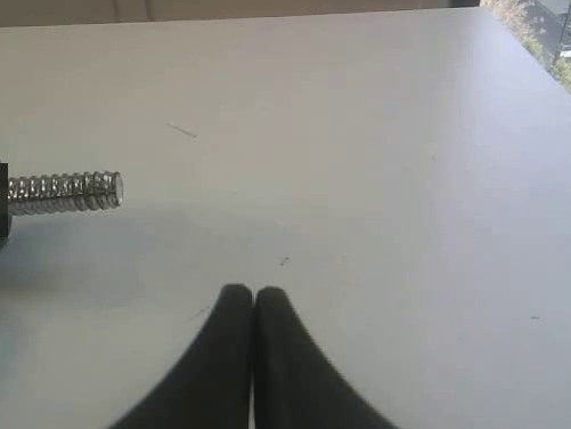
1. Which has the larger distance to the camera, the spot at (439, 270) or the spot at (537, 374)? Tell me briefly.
My answer is the spot at (439, 270).
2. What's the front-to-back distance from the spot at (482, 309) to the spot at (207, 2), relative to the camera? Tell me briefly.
Around 48.7 cm deeper.
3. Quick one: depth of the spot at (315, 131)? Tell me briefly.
Somewhere near 46.5 cm.
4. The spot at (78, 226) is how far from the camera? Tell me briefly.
I'd say 38.7 cm.
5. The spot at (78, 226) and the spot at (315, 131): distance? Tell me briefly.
Roughly 20.2 cm in a straight line.
